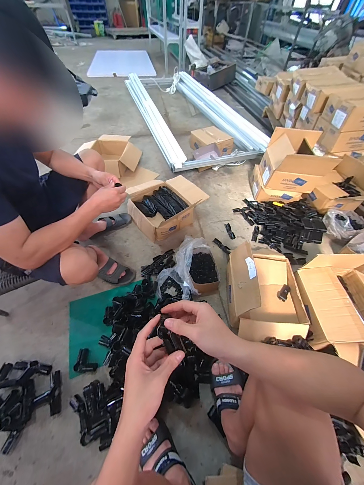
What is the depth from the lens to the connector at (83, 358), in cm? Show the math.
Edges: (85, 348), (85, 373)
Physical span across the line of sight ≈ 9.9 cm
Span in the image = 373 − 348 = 25 px
Focal length ≈ 180 px
Depth = focal length × physical span / span in the image = 180 × 9.9 / 25 = 71.3 cm
